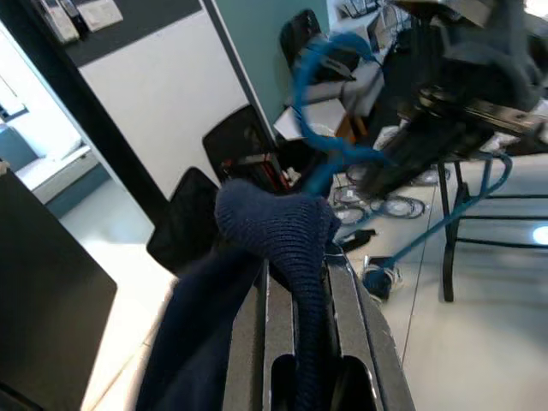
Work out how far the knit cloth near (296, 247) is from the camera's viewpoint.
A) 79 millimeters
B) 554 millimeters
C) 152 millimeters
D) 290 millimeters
A) 79 millimeters
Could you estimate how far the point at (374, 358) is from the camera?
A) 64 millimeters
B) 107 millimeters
A) 64 millimeters
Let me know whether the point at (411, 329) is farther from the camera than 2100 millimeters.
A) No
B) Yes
A) No
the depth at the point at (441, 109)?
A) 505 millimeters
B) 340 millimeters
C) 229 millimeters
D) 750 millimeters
C) 229 millimeters
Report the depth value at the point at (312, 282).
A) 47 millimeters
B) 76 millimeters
B) 76 millimeters
